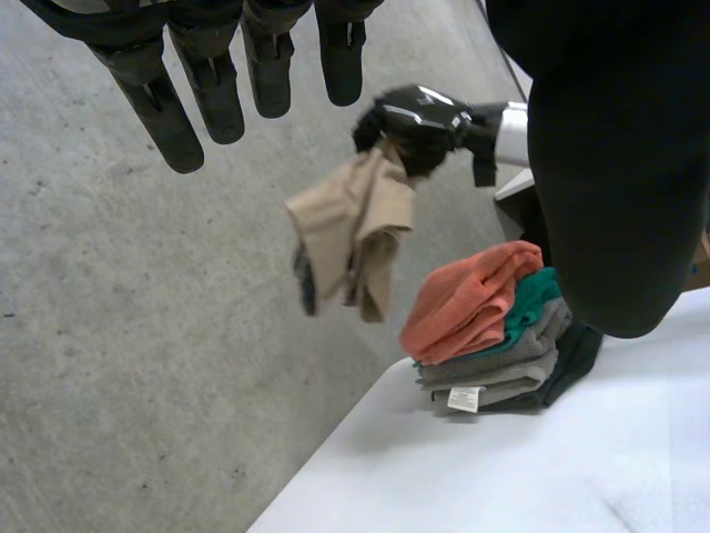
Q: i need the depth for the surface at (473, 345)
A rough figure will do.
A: 0.58 meters
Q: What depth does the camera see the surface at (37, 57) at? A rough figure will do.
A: 0.64 meters
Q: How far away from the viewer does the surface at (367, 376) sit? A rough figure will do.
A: 0.93 meters
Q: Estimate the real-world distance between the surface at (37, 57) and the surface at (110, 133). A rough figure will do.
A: 0.14 meters
